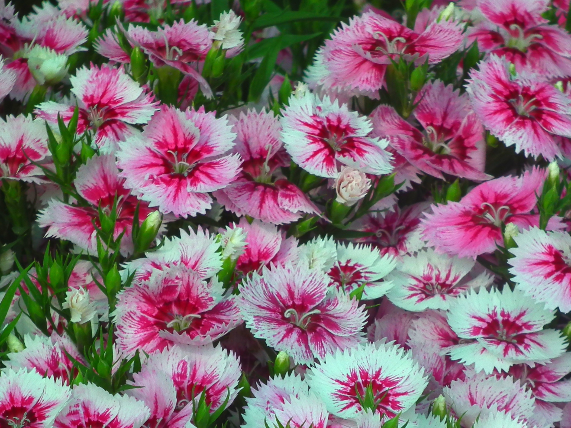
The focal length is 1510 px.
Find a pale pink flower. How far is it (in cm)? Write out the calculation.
Position in the image: (378, 50)
Edges: (317, 66), (461, 29)
Apparent span = √((461 − 317)² + (66 − 29)²) = 149 px
Actual span ≈ 4.0 cm
Distance from the camera = focal length × actual span ÷ apparent span = 1510 × 4.0 ÷ 149 = 40.5 cm
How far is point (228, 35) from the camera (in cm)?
40.2
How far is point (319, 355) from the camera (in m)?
0.36
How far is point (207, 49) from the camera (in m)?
0.40
